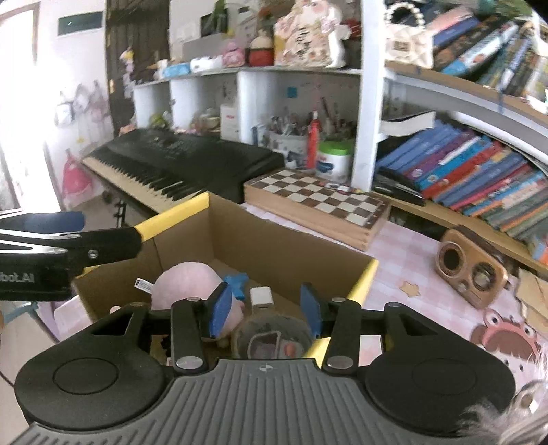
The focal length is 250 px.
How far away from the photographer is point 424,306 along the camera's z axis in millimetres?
311

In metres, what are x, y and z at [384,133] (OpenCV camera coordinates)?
(0.257, -0.201, 0.478)

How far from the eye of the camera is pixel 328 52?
0.42 metres

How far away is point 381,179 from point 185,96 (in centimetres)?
86.3

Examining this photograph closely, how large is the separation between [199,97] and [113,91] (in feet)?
4.74

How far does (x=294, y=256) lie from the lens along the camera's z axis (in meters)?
0.29

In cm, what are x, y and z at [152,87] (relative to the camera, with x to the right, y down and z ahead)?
(-60.0, -75.3, 113.2)

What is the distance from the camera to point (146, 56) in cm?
128.8

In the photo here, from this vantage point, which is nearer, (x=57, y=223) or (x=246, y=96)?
(x=57, y=223)

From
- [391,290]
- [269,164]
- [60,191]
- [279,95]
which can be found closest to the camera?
[391,290]

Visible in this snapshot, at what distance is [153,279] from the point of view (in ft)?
1.03

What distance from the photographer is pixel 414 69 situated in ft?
1.16

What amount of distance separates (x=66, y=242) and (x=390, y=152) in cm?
61.7

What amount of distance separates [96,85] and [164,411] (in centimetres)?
262.5

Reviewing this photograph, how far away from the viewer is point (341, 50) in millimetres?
435

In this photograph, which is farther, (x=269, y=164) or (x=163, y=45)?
(x=163, y=45)

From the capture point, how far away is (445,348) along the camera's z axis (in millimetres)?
53

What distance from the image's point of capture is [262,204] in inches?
20.98

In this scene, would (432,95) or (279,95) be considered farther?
(279,95)

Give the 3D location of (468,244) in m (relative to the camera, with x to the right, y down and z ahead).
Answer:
(0.310, 0.026, 0.296)

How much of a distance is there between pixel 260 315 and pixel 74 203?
8.139ft

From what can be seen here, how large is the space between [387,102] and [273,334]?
26.34 inches

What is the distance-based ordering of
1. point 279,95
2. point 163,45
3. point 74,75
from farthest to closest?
point 74,75 → point 163,45 → point 279,95
